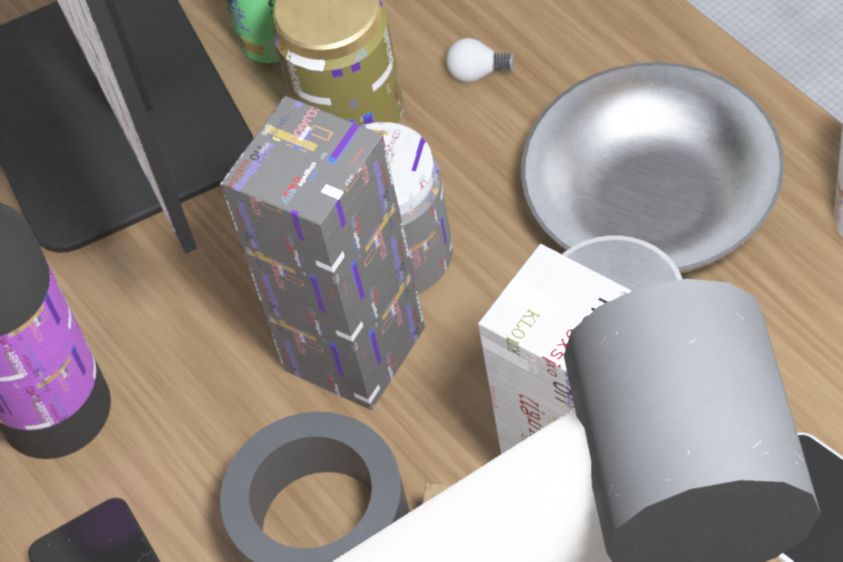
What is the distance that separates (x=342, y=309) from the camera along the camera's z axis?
1203 millimetres

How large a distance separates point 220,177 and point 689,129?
32.9 cm

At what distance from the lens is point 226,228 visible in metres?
1.399

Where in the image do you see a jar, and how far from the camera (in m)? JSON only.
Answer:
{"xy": [339, 58], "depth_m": 1.338}

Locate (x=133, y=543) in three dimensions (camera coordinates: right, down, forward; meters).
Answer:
(-0.181, 0.165, 1.264)

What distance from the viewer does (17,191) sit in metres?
1.425

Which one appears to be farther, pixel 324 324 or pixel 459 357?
pixel 459 357

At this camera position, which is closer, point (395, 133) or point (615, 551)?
point (615, 551)

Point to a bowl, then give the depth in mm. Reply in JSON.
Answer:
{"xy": [654, 162], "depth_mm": 1382}

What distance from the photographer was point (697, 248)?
4.377 feet

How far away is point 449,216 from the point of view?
4.536 ft

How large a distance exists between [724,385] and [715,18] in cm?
209.0

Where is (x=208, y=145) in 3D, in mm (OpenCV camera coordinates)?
(-151, -96, 1428)

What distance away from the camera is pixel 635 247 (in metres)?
1.244

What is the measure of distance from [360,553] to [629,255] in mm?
603

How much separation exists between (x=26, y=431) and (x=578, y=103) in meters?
0.434

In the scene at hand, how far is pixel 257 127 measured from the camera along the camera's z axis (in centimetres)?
144.4

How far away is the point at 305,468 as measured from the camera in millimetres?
1277

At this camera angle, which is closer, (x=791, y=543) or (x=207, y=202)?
(x=791, y=543)
